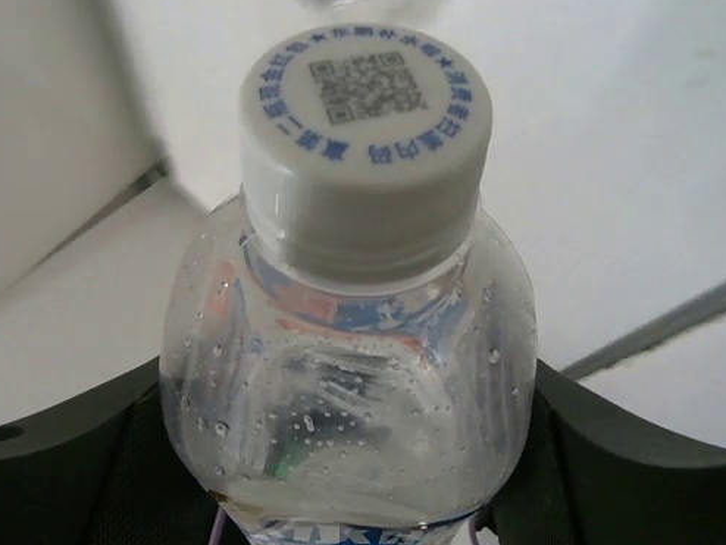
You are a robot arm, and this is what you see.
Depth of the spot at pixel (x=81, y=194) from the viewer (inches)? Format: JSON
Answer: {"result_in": 39.1}
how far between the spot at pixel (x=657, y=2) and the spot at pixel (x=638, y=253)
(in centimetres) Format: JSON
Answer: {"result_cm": 18.2}
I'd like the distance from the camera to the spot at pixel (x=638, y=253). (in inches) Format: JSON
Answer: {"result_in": 15.8}
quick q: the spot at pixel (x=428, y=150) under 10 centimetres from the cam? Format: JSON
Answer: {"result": true}
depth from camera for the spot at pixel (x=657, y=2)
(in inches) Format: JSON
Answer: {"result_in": 10.9}
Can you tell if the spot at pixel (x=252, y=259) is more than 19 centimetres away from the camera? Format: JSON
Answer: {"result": false}
